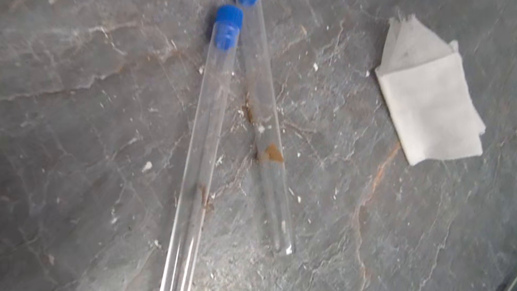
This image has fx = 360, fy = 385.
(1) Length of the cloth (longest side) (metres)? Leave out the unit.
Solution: 0.103
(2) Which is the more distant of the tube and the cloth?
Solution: cloth
